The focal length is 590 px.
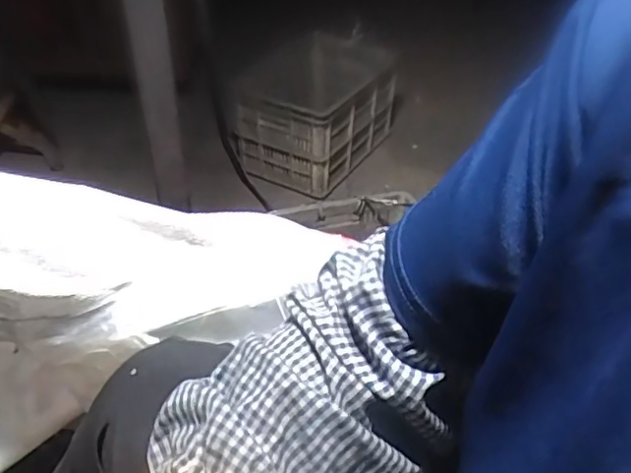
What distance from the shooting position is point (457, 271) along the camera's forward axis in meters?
0.271

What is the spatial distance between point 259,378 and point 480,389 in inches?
4.24

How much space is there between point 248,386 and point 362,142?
1316 mm

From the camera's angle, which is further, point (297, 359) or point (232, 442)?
point (297, 359)

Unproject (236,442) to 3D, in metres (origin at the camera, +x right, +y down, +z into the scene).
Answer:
(-0.037, 0.096, 0.269)

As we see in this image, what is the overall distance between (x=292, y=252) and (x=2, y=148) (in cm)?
132.3

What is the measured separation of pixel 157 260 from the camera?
58.2 centimetres

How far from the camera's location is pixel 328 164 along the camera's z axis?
4.788 ft

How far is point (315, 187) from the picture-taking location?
1.491m

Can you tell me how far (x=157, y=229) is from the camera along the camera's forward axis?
58.0 cm

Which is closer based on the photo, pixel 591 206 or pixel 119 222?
pixel 591 206

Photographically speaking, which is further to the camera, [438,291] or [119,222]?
[119,222]

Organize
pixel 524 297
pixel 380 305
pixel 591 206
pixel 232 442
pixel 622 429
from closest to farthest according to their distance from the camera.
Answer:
pixel 622 429 → pixel 591 206 → pixel 524 297 → pixel 232 442 → pixel 380 305

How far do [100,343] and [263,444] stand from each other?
311mm

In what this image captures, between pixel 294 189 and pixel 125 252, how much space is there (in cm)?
99.9

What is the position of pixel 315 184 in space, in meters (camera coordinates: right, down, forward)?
(-0.001, -0.128, 1.488)

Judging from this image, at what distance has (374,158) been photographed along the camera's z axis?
1629 millimetres

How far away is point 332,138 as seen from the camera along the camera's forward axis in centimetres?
141.7

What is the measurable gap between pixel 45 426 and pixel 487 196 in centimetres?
58.7

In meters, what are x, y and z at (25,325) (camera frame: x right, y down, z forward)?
(-0.264, 0.081, 0.534)

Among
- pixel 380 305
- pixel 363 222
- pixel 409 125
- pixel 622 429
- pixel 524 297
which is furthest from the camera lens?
pixel 409 125

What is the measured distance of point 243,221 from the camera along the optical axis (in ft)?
2.027

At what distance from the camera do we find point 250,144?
154.0cm
